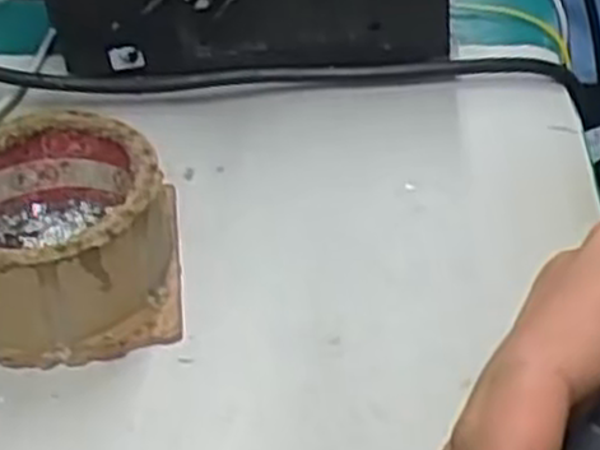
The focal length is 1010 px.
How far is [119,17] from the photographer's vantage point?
0.450 m

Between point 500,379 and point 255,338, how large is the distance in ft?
0.490

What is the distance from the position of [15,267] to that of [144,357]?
0.053m

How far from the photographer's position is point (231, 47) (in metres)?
0.455

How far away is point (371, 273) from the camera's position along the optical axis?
14.28 inches

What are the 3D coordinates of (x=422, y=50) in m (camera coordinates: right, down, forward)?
(0.055, -0.079, 0.452)

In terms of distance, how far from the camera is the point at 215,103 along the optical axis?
17.74 inches

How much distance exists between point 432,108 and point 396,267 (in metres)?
0.103

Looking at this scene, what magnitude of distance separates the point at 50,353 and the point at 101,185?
81 mm

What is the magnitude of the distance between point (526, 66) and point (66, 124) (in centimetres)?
20.5

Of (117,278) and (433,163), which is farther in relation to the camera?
(433,163)

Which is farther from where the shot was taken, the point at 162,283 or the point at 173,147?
the point at 173,147

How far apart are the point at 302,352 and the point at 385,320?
3.1cm

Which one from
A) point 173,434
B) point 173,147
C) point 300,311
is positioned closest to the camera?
point 173,434

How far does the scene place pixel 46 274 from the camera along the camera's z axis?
0.321 metres

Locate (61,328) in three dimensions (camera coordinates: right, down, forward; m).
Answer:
(-0.078, 0.034, 0.335)

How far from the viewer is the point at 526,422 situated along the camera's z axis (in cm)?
19.7

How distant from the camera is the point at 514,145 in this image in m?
0.422

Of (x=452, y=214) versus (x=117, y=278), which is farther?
(x=452, y=214)

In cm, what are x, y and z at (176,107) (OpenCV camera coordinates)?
(-5.5, -5.2, 45.0)

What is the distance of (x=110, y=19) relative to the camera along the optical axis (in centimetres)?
45.2

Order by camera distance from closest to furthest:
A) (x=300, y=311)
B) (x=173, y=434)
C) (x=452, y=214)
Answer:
(x=173, y=434)
(x=300, y=311)
(x=452, y=214)

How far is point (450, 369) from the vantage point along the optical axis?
32.7 centimetres
